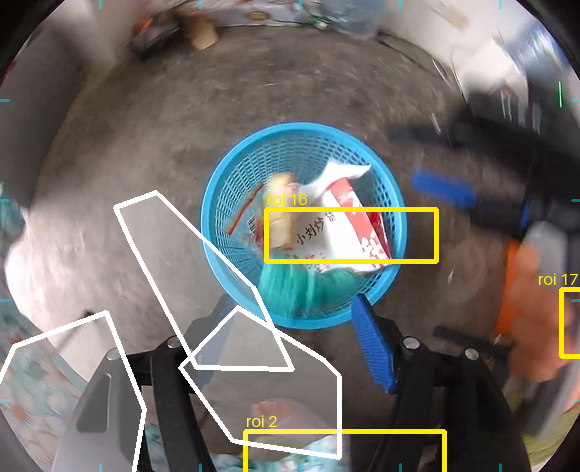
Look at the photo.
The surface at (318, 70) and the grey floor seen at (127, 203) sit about 581 millimeters from each other.
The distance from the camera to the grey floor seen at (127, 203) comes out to 409 millimeters.
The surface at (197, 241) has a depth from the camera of 426 millimeters.
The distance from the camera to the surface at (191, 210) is 428 millimeters.
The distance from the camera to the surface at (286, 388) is 418 millimeters.
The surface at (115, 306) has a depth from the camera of 392 millimeters.
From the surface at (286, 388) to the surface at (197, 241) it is 365 millimeters.
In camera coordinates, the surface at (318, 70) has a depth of 451 millimeters.
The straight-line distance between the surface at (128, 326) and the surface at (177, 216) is 286 millimeters.
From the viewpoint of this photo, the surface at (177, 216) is 424 millimeters away.
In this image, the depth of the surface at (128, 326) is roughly 394 millimeters.
